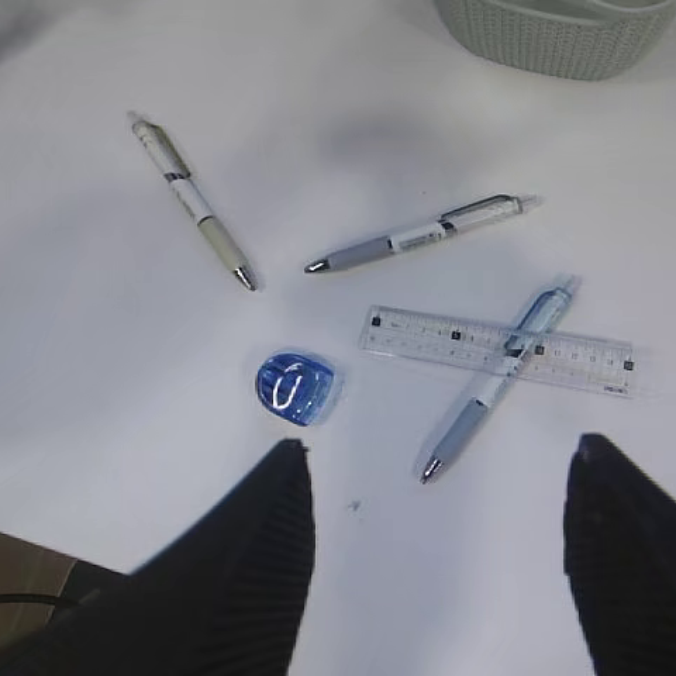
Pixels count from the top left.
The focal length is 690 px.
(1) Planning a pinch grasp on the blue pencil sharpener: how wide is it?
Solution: 4.7 cm.
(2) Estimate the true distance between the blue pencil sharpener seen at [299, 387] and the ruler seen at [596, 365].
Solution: 17.0 cm.
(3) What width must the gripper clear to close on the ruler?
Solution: 3.0 cm.
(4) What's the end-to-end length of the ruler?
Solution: 16.1 cm.
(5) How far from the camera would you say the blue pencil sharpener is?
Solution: 39.2 cm.
